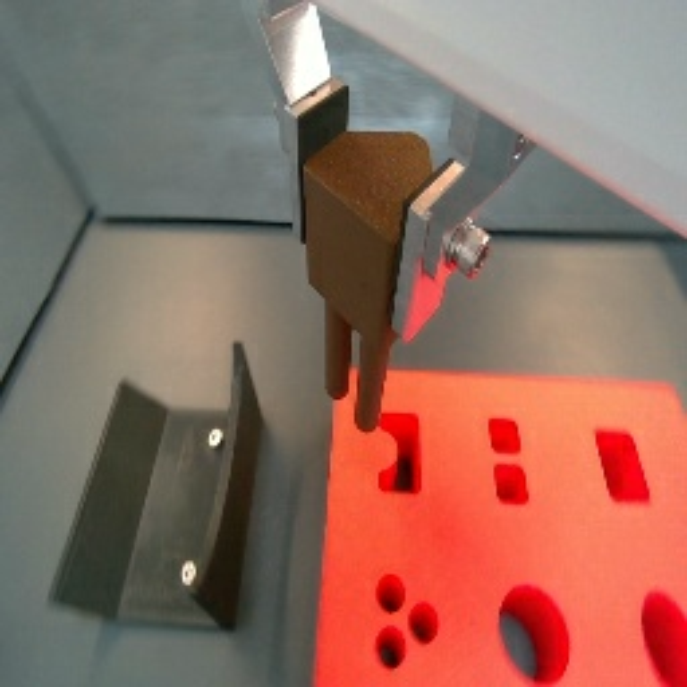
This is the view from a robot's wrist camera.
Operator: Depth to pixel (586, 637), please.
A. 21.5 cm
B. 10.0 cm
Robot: A.
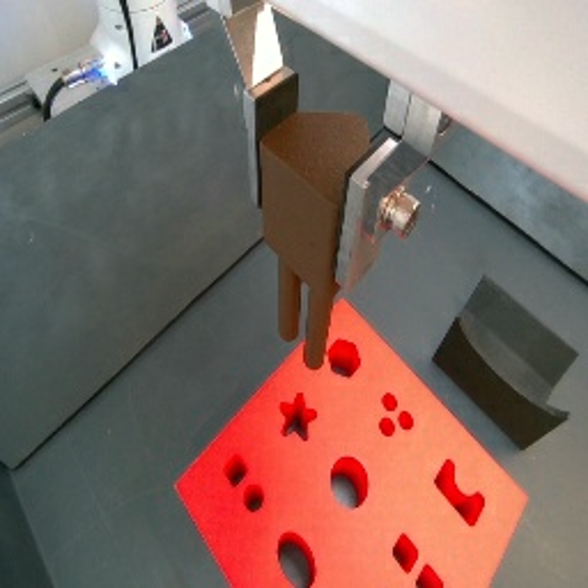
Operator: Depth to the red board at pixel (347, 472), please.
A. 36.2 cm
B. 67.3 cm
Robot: A.
